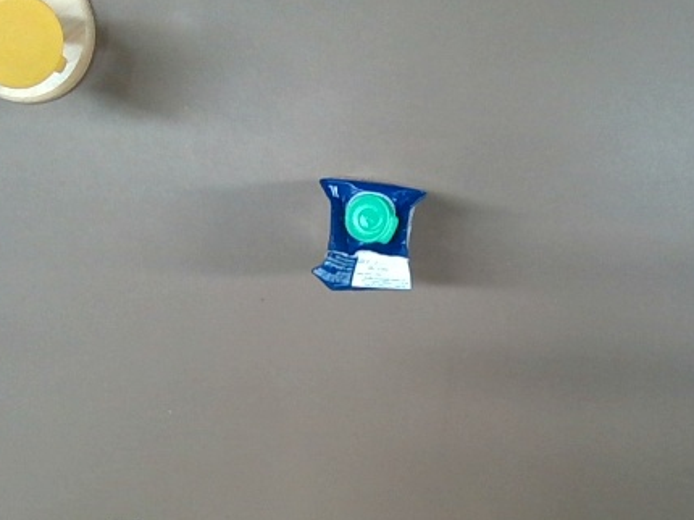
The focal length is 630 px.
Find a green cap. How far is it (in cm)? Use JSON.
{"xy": [372, 222], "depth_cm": 40.5}
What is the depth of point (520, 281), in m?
0.611
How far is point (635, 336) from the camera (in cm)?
62.1
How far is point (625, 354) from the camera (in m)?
0.625
